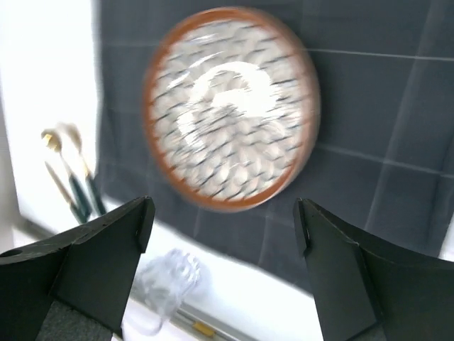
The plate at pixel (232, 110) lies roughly 18.4 cm from the fingertips.
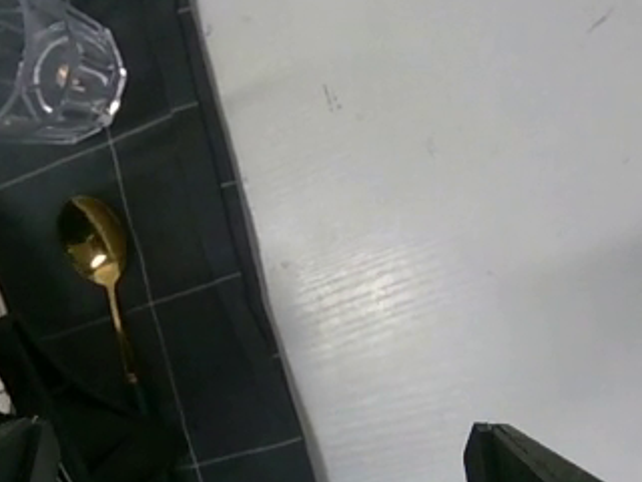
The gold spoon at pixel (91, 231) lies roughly 28.9 cm from the fingertips.
